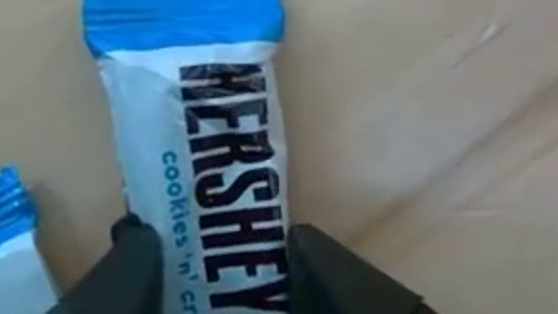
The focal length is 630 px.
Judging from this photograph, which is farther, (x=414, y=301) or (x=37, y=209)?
(x=37, y=209)

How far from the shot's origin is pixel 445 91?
0.353 feet

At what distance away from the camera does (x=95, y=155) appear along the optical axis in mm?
106

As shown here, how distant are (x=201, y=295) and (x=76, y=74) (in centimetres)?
4.4

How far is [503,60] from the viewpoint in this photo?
10.8cm

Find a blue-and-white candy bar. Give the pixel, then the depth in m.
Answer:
(193,97), 0.093 m

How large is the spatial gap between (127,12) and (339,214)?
4.8 centimetres

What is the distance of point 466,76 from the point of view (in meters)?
0.108

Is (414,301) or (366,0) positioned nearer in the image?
(414,301)

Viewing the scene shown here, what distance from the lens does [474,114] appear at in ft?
0.354

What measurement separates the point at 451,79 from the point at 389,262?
3.1cm

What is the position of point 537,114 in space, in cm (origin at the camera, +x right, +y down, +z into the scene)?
(4.0, -0.7, 10.8)

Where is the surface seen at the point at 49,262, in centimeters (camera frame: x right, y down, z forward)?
(-4.1, 1.9, 10.7)

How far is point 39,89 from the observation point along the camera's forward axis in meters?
0.105

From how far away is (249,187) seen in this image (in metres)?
0.096

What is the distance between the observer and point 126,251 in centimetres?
9.1
